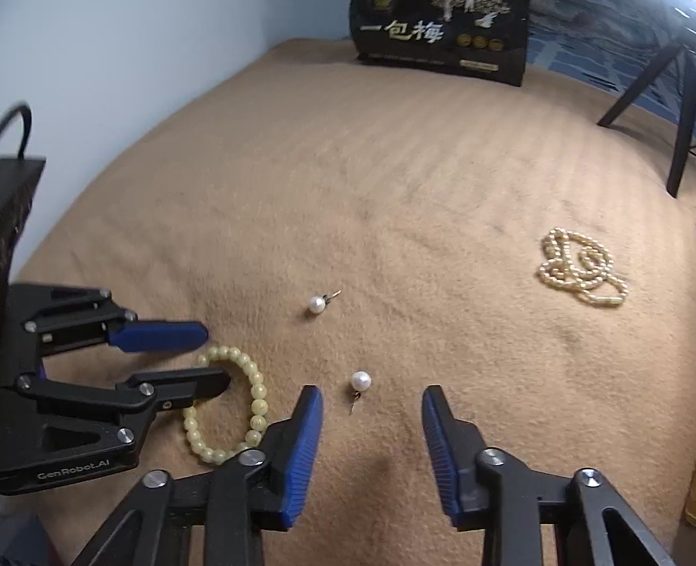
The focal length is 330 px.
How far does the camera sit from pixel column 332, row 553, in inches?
4.0 in
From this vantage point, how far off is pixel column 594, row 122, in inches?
10.3 in
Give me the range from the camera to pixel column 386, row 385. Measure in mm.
143 mm
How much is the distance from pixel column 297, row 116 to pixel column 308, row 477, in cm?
33.4 cm
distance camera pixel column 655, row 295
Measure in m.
0.137 m
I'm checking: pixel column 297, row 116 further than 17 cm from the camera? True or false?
true
